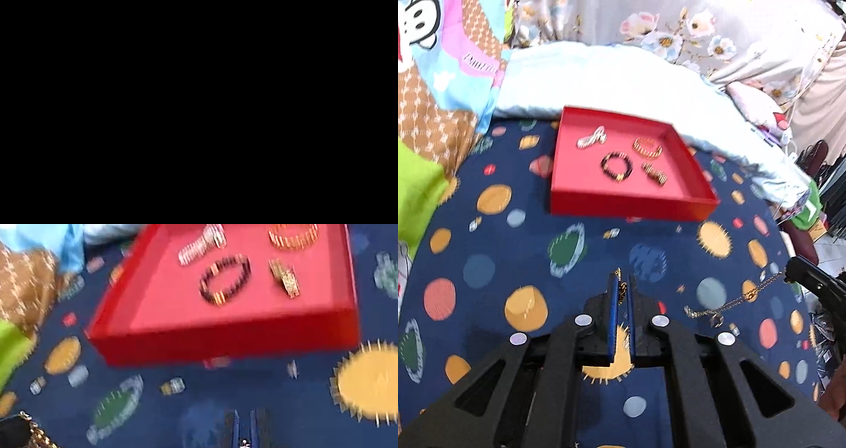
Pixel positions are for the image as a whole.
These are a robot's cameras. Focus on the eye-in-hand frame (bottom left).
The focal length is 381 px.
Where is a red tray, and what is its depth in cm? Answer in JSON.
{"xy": [244, 331], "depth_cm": 29.8}
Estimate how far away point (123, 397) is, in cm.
33.4
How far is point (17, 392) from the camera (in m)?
0.39
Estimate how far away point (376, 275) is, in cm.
35.0
